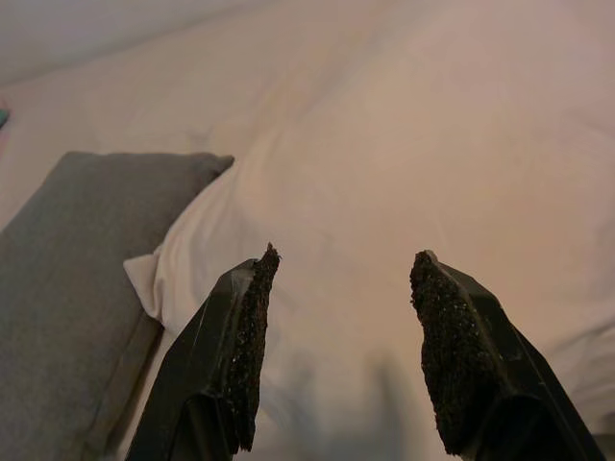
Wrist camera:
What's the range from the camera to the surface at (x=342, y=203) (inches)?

Roughly 11 in from the viewpoint.

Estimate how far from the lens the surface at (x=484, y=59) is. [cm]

Roughly 31 cm.

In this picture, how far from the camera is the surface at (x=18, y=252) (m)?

Depth: 0.40 m.

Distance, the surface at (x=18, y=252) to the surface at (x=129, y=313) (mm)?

About 141 mm, straight-line.

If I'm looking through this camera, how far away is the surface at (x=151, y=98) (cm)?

I'd say 79 cm.

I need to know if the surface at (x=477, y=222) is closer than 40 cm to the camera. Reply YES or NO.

YES

